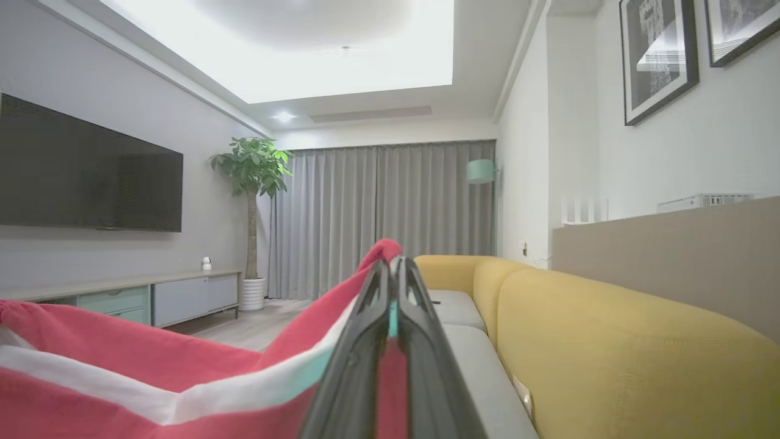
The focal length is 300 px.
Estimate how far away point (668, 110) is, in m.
1.123
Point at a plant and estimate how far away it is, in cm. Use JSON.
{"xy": [251, 176], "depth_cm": 339.4}
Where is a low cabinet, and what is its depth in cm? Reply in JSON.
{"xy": [152, 298], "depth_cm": 213.6}
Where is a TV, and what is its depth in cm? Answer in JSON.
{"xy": [91, 176], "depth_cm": 195.2}
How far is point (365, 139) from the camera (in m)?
3.957
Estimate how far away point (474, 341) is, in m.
1.344
